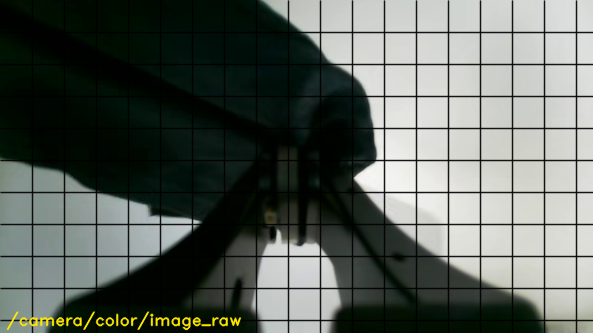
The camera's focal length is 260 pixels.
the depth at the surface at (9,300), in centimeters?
47.0cm.
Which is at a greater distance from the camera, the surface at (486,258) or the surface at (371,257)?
The surface at (486,258).
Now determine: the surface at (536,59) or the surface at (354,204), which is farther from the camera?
The surface at (536,59).
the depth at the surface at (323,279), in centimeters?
59.0cm.
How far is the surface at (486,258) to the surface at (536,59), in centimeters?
56.9cm.
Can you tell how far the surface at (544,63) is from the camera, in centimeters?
44.0cm.
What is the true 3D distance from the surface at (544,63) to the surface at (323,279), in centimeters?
59.8cm.
